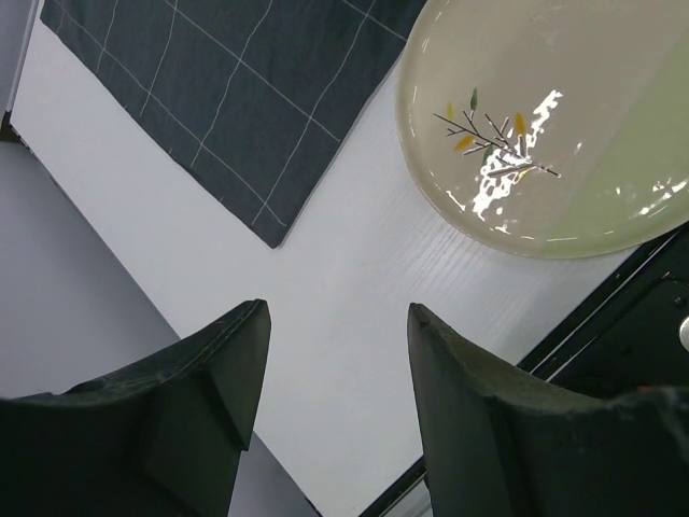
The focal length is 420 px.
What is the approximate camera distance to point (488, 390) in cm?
7.2

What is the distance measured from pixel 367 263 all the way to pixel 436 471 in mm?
255

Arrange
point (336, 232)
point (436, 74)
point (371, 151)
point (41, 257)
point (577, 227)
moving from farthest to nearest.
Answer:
point (41, 257) → point (336, 232) → point (371, 151) → point (436, 74) → point (577, 227)

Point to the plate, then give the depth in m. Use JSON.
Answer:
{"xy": [560, 141], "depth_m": 0.261}

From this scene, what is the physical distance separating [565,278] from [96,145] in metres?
0.528

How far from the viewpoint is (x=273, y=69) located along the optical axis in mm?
364

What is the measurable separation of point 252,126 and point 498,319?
0.268 m

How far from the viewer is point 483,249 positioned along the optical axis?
0.298 metres

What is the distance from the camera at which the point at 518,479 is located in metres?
0.055

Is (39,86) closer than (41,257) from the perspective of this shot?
No

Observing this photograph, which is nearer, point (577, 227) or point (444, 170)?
point (577, 227)

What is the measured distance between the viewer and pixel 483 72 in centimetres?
27.8

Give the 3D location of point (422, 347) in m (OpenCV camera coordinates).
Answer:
(0.019, 0.022, 0.112)

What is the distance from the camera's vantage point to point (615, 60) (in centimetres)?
24.3

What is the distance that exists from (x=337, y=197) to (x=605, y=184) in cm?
19.2

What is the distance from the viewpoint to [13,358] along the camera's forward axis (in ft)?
1.315

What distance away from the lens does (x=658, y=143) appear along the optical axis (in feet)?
0.777

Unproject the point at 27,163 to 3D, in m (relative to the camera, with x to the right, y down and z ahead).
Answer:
(-0.483, -0.149, 0.625)
